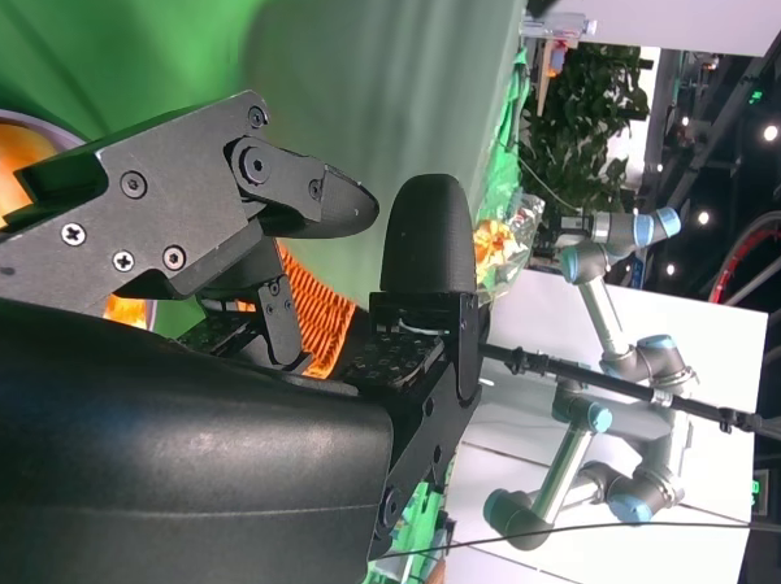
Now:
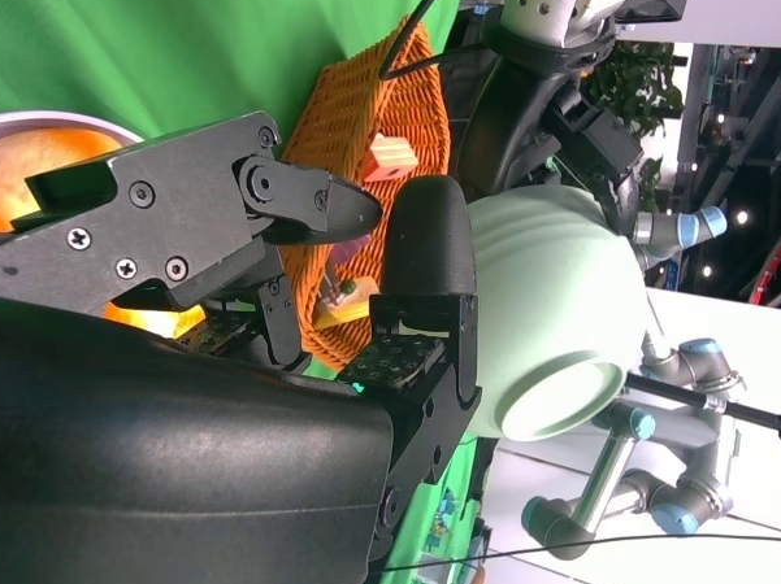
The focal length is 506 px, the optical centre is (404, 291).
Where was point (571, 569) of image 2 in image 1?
[530, 558]
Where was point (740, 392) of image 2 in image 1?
[693, 386]
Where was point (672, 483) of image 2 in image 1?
[628, 474]
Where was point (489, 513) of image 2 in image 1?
[451, 505]
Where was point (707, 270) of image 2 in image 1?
[670, 269]
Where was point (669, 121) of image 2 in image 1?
[635, 122]
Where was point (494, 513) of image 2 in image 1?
[455, 505]
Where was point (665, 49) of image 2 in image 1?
[632, 52]
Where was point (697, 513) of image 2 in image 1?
[651, 503]
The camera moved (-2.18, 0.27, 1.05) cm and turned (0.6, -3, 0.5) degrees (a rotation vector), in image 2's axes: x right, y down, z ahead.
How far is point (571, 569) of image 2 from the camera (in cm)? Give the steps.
Match in image 1: (530, 558)
Lens distortion: small
Corrected for the turn = (530, 558) rotated by (-0.6, 3, -0.5) degrees = (562, 568)
Disparity in x = 562 - 571 = -9 px, too small to triangulate
Estimated depth ≈ 172.8 cm
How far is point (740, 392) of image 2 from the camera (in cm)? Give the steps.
Match in image 1: (693, 386)
Lens distortion: small
Corrected for the turn = (693, 386) rotated by (-0.6, 3, -0.5) degrees = (731, 392)
Disparity in x = 731 - 740 = -9 px, too small to triangulate
Estimated depth ≈ 158.2 cm
